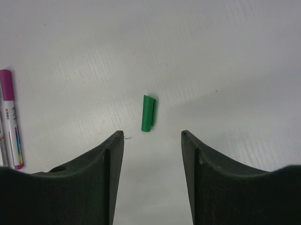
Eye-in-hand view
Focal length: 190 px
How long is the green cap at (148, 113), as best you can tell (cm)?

4.1 cm

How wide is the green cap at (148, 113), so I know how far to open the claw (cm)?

1.3 cm

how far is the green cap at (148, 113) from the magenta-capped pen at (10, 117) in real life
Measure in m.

0.197 m

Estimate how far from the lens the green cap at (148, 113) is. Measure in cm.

20.9 cm

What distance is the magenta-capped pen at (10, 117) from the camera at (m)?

0.252 m

